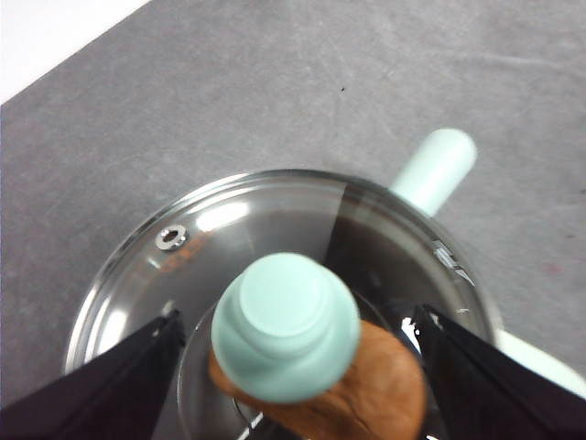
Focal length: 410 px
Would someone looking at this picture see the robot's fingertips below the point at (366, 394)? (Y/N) N
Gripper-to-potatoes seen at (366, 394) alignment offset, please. right: 0.9 in; down: 1.4 in
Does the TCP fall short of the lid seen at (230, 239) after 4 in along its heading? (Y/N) N
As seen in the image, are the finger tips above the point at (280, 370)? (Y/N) Y
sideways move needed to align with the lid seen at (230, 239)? left: 1.3 in
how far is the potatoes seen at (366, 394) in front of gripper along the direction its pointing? about 0.4 in
